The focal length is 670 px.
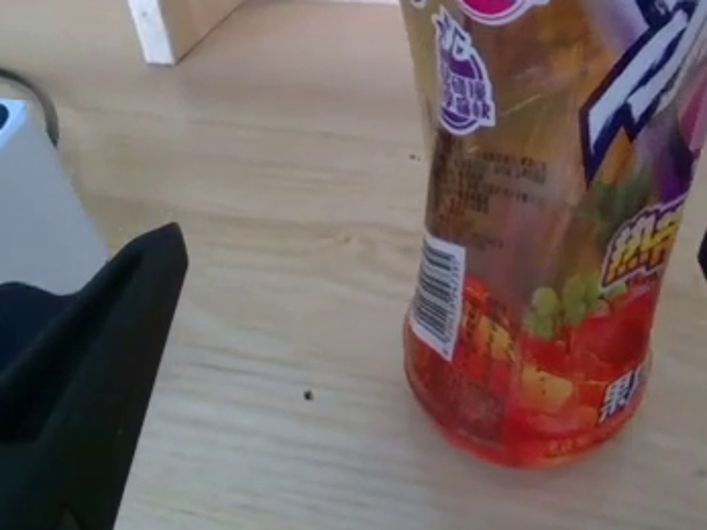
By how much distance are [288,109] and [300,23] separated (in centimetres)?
9.9

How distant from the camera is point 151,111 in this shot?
336 mm

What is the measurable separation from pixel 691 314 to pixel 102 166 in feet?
0.808

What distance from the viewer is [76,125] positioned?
334 mm

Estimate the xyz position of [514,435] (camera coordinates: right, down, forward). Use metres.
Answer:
(0.039, 0.041, 0.157)

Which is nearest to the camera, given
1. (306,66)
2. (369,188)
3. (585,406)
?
(585,406)

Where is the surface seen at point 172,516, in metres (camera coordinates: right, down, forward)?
(-0.046, 0.064, 0.173)

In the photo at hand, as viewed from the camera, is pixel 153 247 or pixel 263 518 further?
pixel 263 518

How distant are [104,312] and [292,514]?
0.092m

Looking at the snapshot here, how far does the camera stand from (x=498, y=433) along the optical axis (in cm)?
15.9

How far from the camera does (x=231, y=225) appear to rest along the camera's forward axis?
0.853 ft

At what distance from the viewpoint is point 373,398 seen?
192 mm

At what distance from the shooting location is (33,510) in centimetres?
7.2

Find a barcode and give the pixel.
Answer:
[447, 296]

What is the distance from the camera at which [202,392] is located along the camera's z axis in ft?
0.660

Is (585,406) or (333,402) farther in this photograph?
(333,402)

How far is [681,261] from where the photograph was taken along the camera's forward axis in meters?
0.219

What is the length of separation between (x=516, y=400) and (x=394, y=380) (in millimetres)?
51
